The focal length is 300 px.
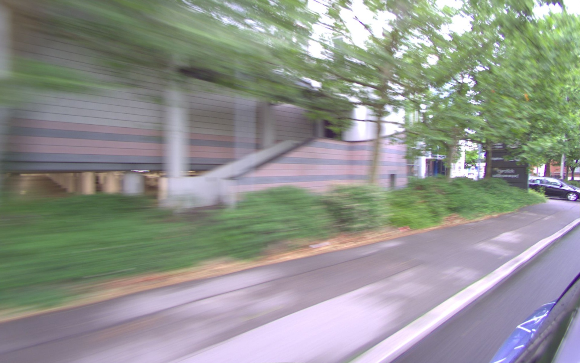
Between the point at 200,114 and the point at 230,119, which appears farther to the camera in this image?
the point at 230,119

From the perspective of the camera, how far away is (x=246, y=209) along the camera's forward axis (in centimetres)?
501

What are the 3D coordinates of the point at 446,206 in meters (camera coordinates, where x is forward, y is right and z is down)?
(9.12, 4.87, 0.84)

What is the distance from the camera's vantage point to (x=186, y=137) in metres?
12.7

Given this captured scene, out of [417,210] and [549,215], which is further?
[549,215]

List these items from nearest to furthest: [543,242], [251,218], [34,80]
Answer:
[34,80] → [251,218] → [543,242]

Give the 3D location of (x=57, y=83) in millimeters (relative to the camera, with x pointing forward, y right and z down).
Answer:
(2904, -2216, -882)

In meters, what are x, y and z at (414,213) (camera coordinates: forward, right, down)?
(8.16, 3.49, 0.93)

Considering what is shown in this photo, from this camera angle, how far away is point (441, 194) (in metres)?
9.38

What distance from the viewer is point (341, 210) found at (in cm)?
659

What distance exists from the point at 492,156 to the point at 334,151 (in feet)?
39.5

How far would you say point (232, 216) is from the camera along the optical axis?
462cm

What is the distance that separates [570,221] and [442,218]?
5.50 m

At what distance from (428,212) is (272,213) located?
5580 mm

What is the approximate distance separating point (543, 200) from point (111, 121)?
22.3 meters

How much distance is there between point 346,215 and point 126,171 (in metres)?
8.91

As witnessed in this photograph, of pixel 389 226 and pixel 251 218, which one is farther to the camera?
pixel 389 226

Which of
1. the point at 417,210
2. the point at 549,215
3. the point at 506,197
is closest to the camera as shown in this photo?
the point at 417,210

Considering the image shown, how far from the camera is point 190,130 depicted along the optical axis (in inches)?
502

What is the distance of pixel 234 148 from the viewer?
46.3 ft

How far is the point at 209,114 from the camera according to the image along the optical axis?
13.3 meters

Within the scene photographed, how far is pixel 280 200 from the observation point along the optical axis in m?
6.06

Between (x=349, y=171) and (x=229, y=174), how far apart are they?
271 inches
